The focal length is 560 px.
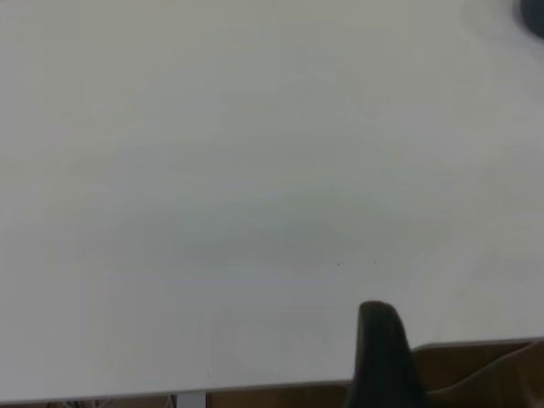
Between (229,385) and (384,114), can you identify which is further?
(384,114)

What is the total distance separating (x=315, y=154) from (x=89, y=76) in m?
0.254

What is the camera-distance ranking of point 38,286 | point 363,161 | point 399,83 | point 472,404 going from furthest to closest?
point 472,404
point 399,83
point 363,161
point 38,286

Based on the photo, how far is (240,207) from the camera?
1.675 feet

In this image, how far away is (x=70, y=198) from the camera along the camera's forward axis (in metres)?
0.527

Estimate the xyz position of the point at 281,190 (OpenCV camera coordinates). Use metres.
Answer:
(0.008, -0.012, 0.516)

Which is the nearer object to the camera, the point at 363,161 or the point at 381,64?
the point at 363,161

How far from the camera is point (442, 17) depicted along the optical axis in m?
0.600

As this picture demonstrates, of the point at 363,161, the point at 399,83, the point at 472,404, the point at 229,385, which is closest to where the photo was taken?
the point at 229,385

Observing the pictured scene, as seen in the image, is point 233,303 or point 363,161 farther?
point 363,161

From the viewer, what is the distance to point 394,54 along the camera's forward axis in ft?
1.907

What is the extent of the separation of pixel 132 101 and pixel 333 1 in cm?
24.4

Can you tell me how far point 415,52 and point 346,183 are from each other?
0.563 ft

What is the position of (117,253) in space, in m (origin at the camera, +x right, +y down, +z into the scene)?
(-0.136, 0.044, 0.497)

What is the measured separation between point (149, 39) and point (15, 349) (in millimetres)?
339

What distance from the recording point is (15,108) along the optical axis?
57.9cm

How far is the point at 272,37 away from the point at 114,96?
0.176 meters

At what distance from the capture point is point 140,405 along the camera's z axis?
132.0 centimetres

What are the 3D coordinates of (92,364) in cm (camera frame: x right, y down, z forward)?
(-14.4, 12.9, 45.5)

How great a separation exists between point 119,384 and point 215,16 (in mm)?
394

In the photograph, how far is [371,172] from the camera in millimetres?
518

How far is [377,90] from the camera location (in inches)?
22.10

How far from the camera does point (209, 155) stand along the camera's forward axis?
21.19 inches
